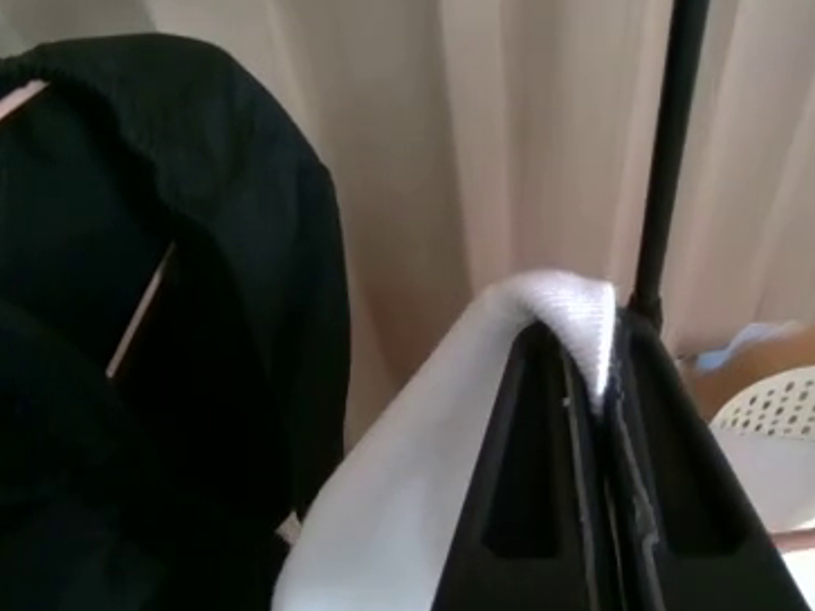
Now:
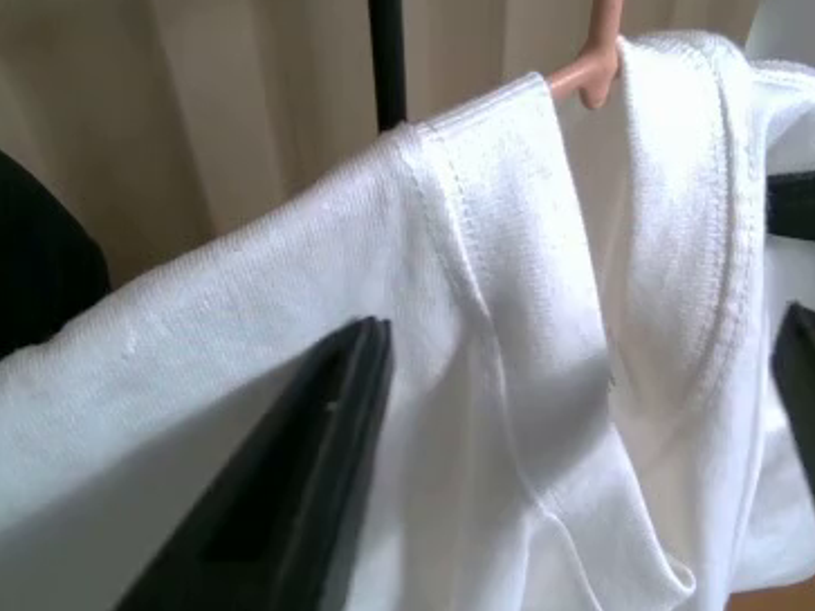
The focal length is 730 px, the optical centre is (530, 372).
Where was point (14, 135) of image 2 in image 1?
[269, 74]
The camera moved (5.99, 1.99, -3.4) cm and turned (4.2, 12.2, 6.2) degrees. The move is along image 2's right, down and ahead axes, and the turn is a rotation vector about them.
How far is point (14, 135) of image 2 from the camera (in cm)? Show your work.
Match in image 1: (269, 74)
Lens distortion: too large to triangulate
Depth ≈ 59.6 cm
